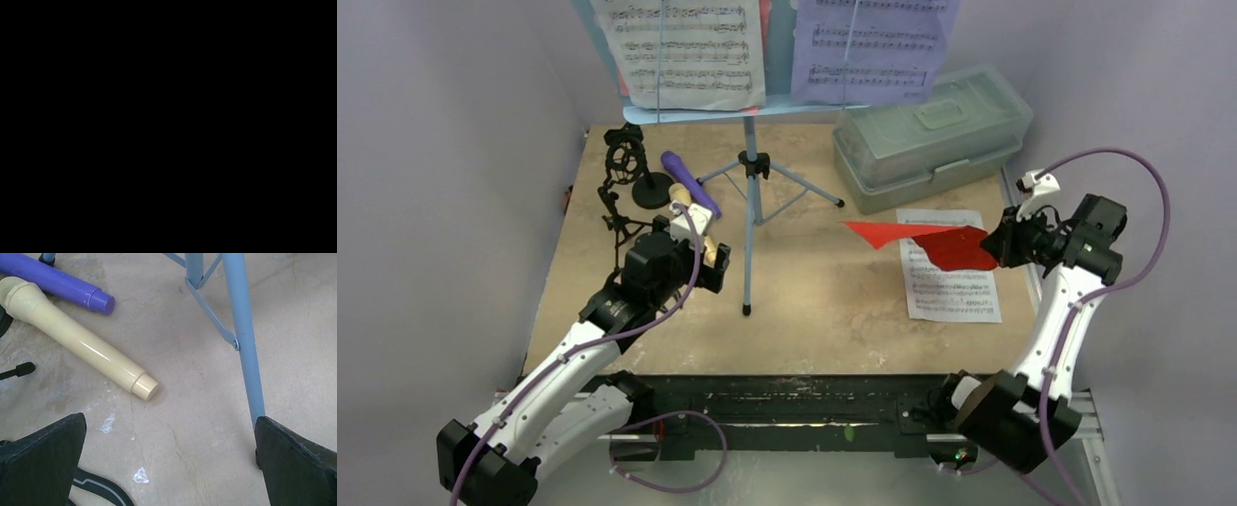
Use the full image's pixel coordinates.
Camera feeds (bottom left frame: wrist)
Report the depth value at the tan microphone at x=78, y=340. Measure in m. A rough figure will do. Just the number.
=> 0.33
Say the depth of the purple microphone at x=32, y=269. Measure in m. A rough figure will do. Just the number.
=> 0.37
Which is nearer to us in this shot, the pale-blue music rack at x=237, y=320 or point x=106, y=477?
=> pale-blue music rack at x=237, y=320
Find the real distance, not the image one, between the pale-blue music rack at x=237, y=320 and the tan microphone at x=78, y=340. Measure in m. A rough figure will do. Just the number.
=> 0.20
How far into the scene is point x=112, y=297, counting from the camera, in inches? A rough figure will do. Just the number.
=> 14
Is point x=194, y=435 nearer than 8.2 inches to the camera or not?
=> no
